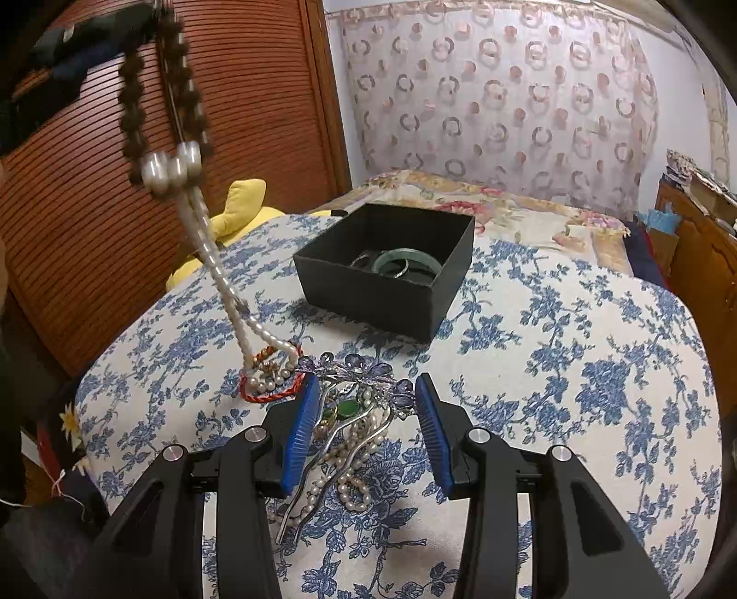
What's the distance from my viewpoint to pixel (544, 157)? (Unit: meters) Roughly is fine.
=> The camera is 1.44 m from pixel (544, 157).
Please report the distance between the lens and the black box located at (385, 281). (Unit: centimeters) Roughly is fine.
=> 20 cm from the camera.
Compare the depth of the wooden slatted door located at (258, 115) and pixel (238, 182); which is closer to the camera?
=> Pixel (238, 182).
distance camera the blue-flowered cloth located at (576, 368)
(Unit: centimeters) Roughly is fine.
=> That's 17 cm.
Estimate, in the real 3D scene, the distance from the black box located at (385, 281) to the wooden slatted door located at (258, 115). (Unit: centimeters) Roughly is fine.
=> Roughly 105 cm in a straight line.
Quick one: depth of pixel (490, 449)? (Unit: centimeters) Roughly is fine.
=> I'd say 7 cm.
